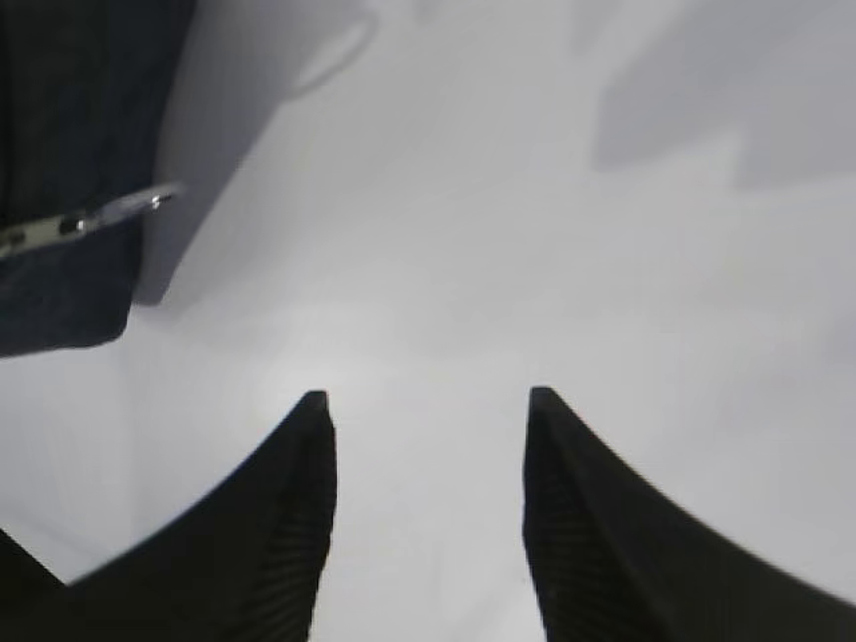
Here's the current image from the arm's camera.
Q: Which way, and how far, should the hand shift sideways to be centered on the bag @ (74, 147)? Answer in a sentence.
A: I need to move sideways to line up with the bag @ (74, 147), and the move is 3.5 inches left.
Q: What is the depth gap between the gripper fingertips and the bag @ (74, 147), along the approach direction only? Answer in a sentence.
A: Along the tool axis, the bag @ (74, 147) sits beyond the tool tip by 2.9 inches.
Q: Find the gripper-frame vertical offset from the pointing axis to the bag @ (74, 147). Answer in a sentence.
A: On the wrist cam picture, the bag @ (74, 147) is away from where the fingers aim, vertically, by 1.5 inches up.
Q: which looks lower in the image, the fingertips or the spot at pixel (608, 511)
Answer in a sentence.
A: In the image, the spot at pixel (608, 511) appears lower than the fingertips.
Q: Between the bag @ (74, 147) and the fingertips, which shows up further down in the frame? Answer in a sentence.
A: The fingertips are further down in the frame.
